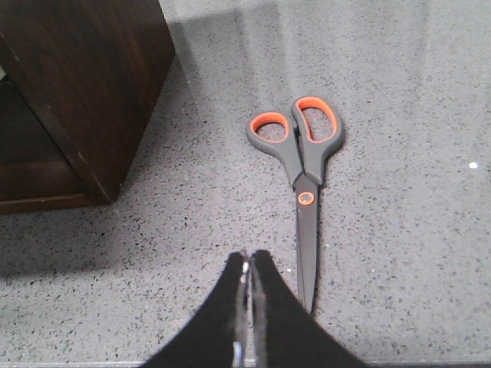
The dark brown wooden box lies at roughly 26.5 cm from the camera.
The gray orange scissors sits 28.8 cm from the camera.
